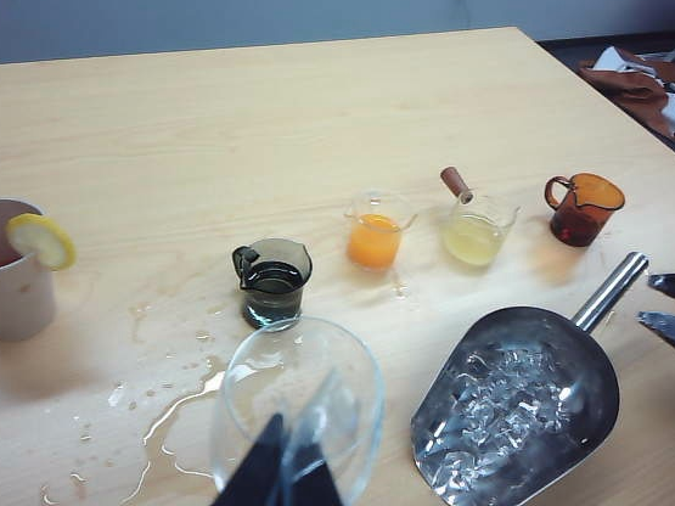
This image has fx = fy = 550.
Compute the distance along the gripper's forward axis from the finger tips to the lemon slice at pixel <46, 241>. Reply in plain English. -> The approach depth from the fingertips to the lemon slice at pixel <46, 241> is about 25.6 cm.
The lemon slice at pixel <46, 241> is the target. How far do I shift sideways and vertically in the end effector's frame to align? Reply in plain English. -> To center the lemon slice at pixel <46, 241> on the tool axis, the gripper moves 19.5 cm to the left and 12.0 cm down.
